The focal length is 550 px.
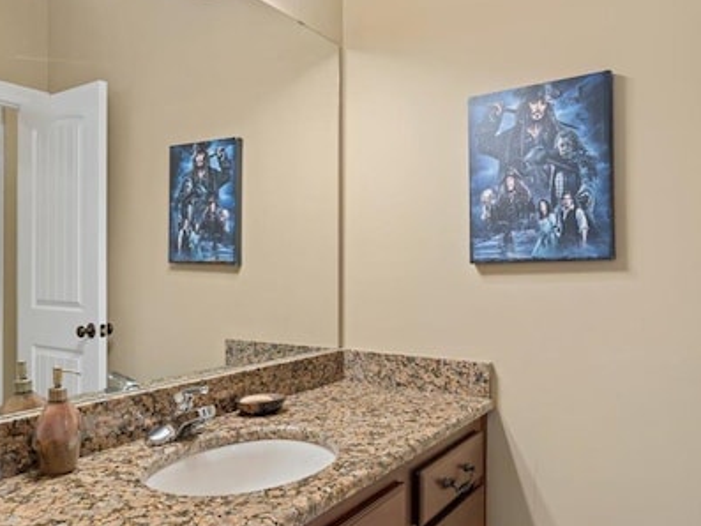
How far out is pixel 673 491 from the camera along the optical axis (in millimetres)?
1342

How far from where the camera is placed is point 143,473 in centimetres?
109

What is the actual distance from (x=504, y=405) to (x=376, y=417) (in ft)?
1.38

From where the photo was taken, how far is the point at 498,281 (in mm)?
1607

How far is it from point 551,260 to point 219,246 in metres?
0.96

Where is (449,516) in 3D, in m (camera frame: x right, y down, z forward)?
(0.26, 0.66, 1.41)

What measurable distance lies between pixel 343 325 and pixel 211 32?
100 cm

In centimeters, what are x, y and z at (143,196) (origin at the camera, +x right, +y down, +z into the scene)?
(-52, -17, 145)

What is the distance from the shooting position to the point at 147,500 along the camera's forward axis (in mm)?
945

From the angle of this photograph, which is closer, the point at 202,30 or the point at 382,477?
the point at 382,477

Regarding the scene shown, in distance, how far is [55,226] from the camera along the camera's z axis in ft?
4.04

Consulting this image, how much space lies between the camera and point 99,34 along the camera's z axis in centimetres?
133

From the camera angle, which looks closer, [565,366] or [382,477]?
[382,477]

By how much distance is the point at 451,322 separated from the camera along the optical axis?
1.70 m

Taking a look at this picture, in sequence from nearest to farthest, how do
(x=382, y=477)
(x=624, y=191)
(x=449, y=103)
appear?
(x=382, y=477) → (x=624, y=191) → (x=449, y=103)

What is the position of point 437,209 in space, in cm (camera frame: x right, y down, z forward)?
(28, -17, 173)

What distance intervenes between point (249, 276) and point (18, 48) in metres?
0.83

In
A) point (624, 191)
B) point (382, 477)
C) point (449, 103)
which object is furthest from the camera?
point (449, 103)

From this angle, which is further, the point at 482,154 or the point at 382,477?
the point at 482,154

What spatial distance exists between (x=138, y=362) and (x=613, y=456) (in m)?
1.25

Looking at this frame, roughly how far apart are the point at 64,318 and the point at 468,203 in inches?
43.4

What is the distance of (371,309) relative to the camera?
1.87 metres

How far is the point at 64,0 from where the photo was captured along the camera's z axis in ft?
4.08
